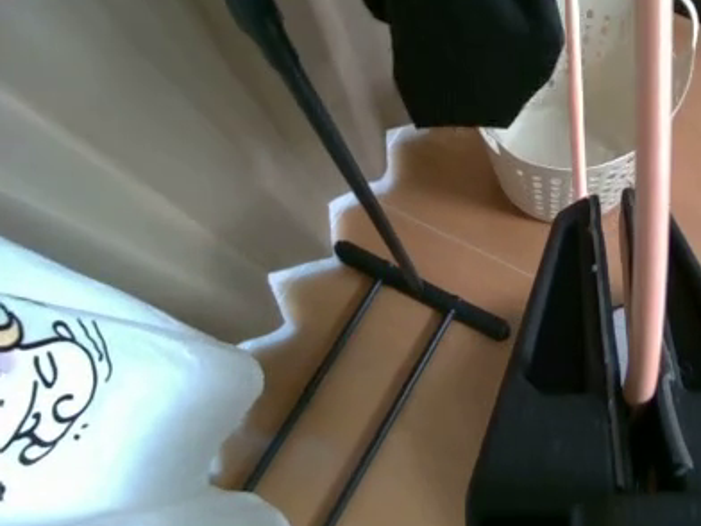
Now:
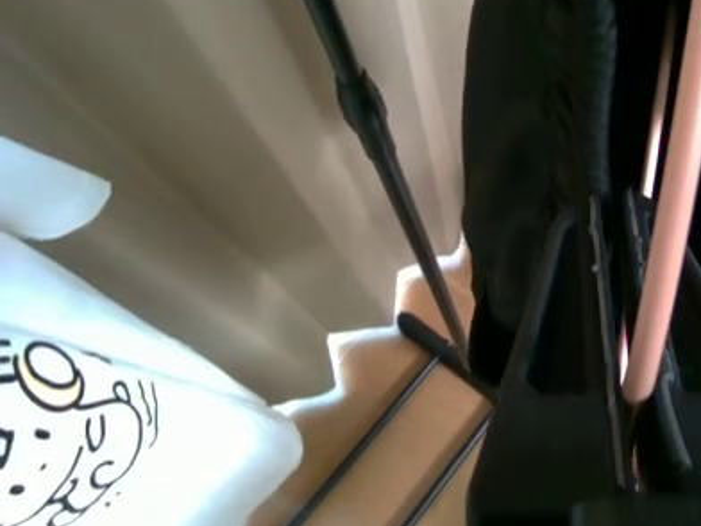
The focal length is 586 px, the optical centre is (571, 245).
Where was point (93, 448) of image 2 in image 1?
[48, 383]
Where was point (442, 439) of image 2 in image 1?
[399, 355]
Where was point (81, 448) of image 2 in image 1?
[35, 383]
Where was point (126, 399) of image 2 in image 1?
[69, 338]
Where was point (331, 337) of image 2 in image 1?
[272, 275]
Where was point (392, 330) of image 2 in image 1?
[332, 260]
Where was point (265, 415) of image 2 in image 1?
[220, 349]
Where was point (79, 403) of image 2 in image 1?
[21, 343]
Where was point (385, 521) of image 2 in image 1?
[355, 443]
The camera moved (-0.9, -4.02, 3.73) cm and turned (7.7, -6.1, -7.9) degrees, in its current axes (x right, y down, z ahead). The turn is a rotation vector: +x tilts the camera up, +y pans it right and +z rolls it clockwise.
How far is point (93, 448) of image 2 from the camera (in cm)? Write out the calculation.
In image 1: (48, 383)
Lens distortion: too large to triangulate
Depth: about 45.5 cm
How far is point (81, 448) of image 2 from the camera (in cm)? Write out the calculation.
In image 1: (35, 383)
Lens distortion: too large to triangulate
Depth: about 44.3 cm
